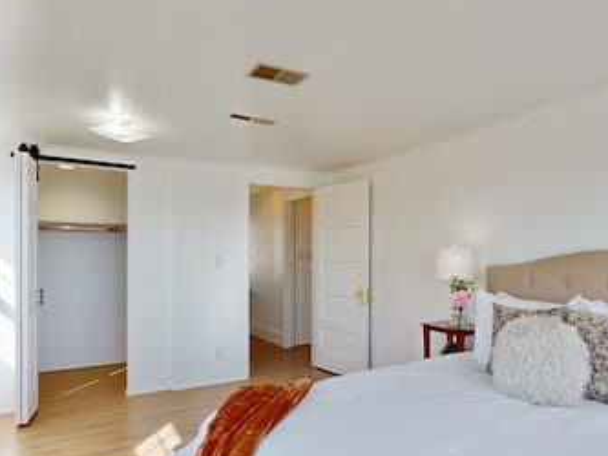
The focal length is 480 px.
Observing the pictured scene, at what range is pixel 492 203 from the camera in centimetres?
358

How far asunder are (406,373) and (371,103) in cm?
172

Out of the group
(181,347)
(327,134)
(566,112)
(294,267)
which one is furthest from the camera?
(294,267)

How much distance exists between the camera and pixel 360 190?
4.91m

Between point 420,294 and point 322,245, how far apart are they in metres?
1.51

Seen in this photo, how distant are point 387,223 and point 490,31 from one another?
268cm

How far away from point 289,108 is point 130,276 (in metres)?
2.48

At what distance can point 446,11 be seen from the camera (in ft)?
6.53

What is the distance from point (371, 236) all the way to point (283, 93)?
7.32 feet

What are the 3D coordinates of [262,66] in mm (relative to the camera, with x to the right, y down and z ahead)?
(-213, -846, 2594)

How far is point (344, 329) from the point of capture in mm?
5066

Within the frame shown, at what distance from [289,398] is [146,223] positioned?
128 inches

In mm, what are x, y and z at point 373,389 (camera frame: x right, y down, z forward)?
(326, 751, 2167)

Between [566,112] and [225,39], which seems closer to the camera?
[225,39]

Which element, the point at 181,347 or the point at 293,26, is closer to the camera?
the point at 293,26

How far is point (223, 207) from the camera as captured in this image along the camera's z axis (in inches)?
202

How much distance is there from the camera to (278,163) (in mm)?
5165

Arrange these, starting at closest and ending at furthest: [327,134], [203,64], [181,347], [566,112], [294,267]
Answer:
[203,64] → [566,112] → [327,134] → [181,347] → [294,267]

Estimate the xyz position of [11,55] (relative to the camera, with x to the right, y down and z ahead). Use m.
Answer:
(-1.43, -0.84, 2.50)

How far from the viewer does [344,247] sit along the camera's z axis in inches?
202

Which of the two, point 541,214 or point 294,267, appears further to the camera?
point 294,267

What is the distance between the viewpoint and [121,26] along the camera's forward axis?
218 centimetres

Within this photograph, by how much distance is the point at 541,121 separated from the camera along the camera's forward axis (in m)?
3.23
